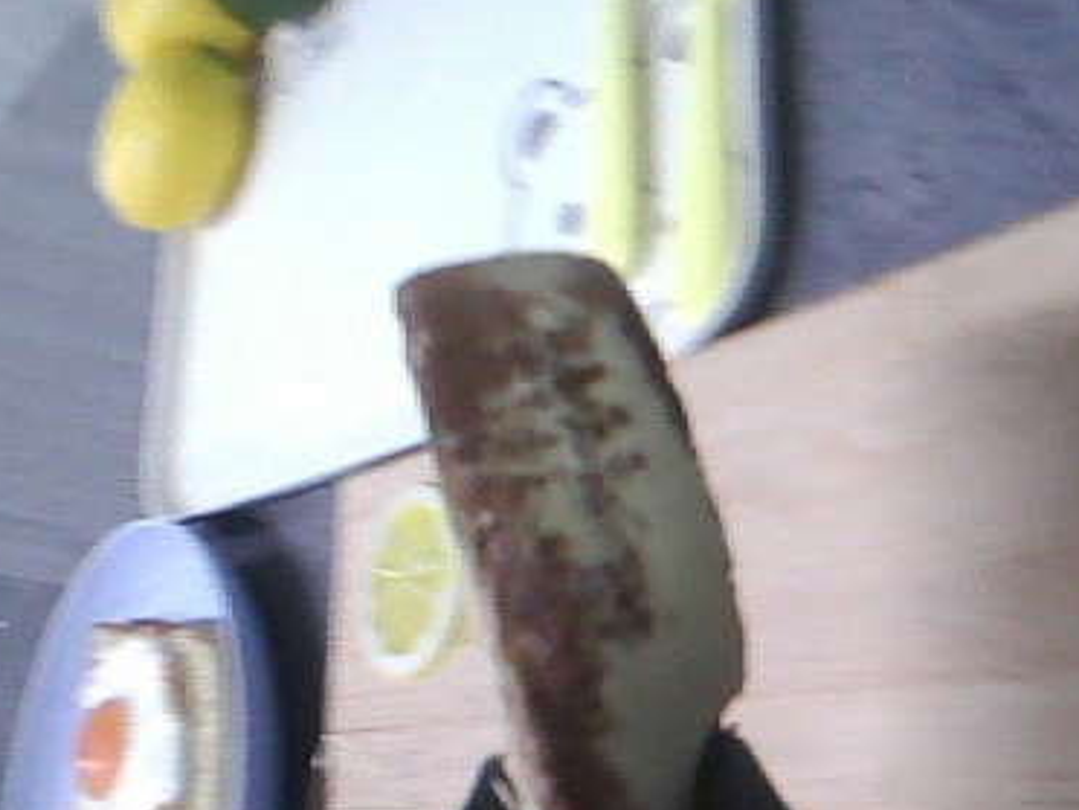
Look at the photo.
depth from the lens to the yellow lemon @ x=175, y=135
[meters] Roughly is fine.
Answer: It's 0.60 m away.
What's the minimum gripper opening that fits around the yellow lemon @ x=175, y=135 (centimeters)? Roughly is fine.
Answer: Somewhere near 6 cm.
